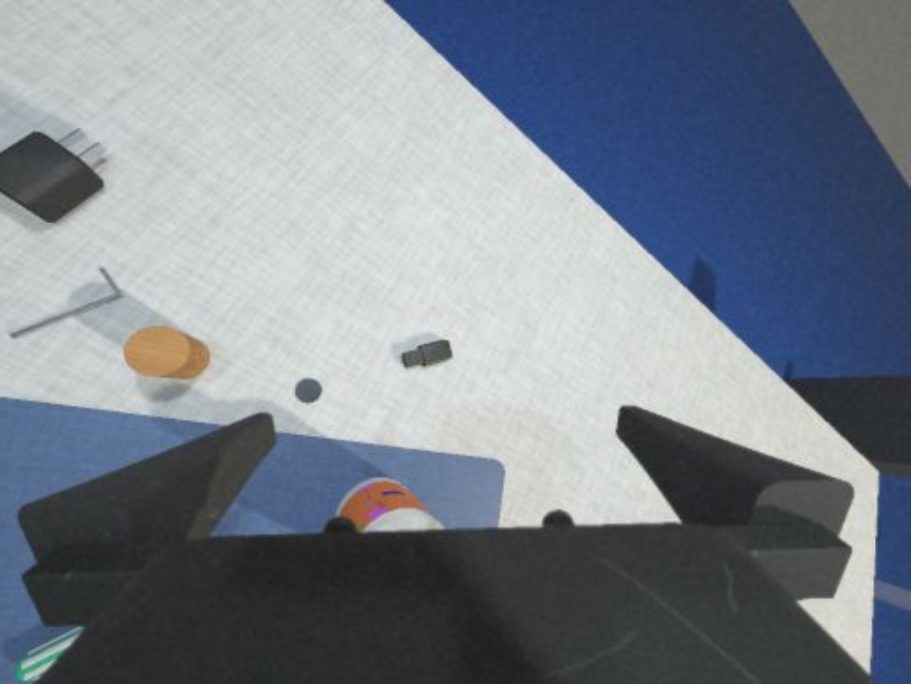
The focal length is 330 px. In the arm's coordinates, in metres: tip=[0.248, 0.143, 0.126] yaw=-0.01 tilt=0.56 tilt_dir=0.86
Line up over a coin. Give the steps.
Coin: pixel (308, 390)
Going straight down, the gripper lands at: (359, 402)
Offset right in the image: about -0.043 m
Offset up in the image: about 0.012 m
Image right, in the arm's axes = (cos(yaw), sin(yaw)) = (cos(-0.01), sin(-0.01)) = (1.000, -0.010)
Image up, in the arm's axes = (-sin(yaw), cos(yaw)) = (0.010, 1.000)
Move = offset right * image right + offset up * image up = -0.043 * (1.000, -0.010) + 0.012 * (0.010, 1.000) = (-0.043, 0.012) m
Goal = tip + move = (0.248, 0.143) + (-0.043, 0.012) = (0.205, 0.155) m
Distance to move = sqrt((-0.043)^2 + 0.012^2) = 0.045 m
Lined up already (within 0.02 m)? 0.045 >= 0.02, so no
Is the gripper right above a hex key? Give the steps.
Hex key: pixel (77, 310)
Going straight down, the gripper lands at: (359, 402)
Offset right in the image: about -0.191 m
Offset up in the image: about 0.070 m
Image right, in the arm's axes = (cos(yaw), sin(yaw)) = (cos(-0.01), sin(-0.01)) = (1.000, -0.010)
Image up, in the arm's axes = (-sin(yaw), cos(yaw)) = (0.010, 1.000)
Move = offset right * image right + offset up * image up = -0.191 * (1.000, -0.010) + 0.070 * (0.010, 1.000) = (-0.190, 0.072) m
Goal = tip + move = (0.248, 0.143) + (-0.190, 0.072) = (0.058, 0.215) m
Distance to move = sqrt((-0.190)^2 + 0.072^2) = 0.203 m
Lined up (within 0.02 m)? 0.203 >= 0.02, so no
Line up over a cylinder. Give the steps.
Cylinder: pixel (166, 353)
Going straight down, the gripper lands at: (359, 402)
Offset right in the image: about -0.124 m
Offset up in the image: about 0.037 m
Image right, in the arm's axes = (cos(yaw), sin(yaw)) = (cos(-0.01), sin(-0.01)) = (1.000, -0.010)
Image up, in the arm's axes = (-sin(yaw), cos(yaw)) = (0.010, 1.000)
Move = offset right * image right + offset up * image up = -0.124 * (1.000, -0.010) + 0.037 * (0.010, 1.000) = (-0.124, 0.038) m
Goal = tip + move = (0.248, 0.143) + (-0.124, 0.038) = (0.124, 0.181) m
Distance to move = sqrt((-0.124)^2 + 0.038^2) = 0.130 m
Lined up already (within 0.02 m)? 0.130 >= 0.02, so no
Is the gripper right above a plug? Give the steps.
Plug: pixel (427, 353)
Going straight down, the gripper lands at: (359, 402)
Offset right in the image: about 0.061 m
Offset up in the image: about 0.045 m
Image right, in the arm's axes = (cos(yaw), sin(yaw)) = (cos(-0.01), sin(-0.01)) = (1.000, -0.010)
Image up, in the arm's axes = (-sin(yaw), cos(yaw)) = (0.010, 1.000)
Move = offset right * image right + offset up * image up = 0.061 * (1.000, -0.010) + 0.045 * (0.010, 1.000) = (0.061, 0.044) m
Goal = tip + move = (0.248, 0.143) + (0.061, 0.044) = (0.309, 0.187) m
Distance to move = sqrt(0.061^2 + 0.044^2) = 0.075 m
Lined up (within 0.02 m)? 0.075 >= 0.02, so no
